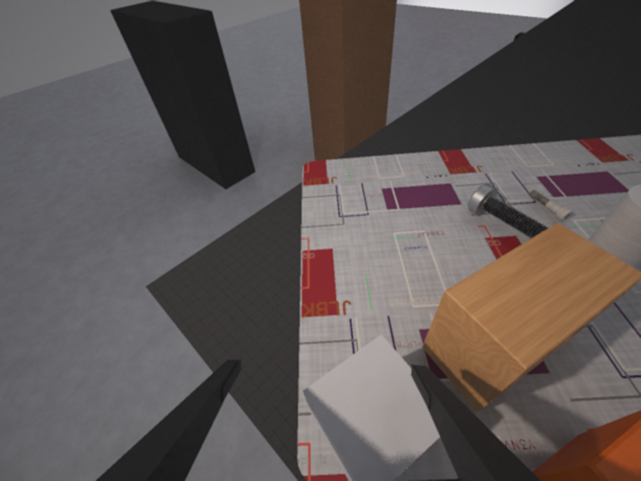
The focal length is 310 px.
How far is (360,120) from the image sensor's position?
5.202 ft

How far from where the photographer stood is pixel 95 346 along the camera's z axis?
1.132m

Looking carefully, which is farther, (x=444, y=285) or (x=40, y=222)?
(x=40, y=222)

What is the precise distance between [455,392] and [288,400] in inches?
4.36

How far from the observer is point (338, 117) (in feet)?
4.930

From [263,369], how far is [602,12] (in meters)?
1.107

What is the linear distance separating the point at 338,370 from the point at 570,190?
325mm

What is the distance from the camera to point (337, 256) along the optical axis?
0.286 meters

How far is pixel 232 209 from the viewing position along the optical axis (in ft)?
5.256

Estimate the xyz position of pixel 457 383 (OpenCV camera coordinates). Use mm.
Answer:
(89, 93, 199)

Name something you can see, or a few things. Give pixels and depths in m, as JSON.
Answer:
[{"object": "cube", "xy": [372, 413], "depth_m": 0.149}, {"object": "bolt", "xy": [503, 211], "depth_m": 0.283}, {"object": "block", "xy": [523, 311], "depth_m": 0.157}, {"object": "cylinder", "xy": [622, 229], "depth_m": 0.215}]

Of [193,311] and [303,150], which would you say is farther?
[303,150]

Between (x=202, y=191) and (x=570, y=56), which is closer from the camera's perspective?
(x=570, y=56)

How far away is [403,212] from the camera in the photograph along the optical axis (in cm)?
32.0

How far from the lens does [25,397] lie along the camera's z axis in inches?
40.29

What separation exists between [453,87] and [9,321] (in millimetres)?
1739

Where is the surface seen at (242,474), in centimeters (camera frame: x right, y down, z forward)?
(-21.3, 63.9, 84.0)

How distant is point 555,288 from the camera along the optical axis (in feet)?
0.540
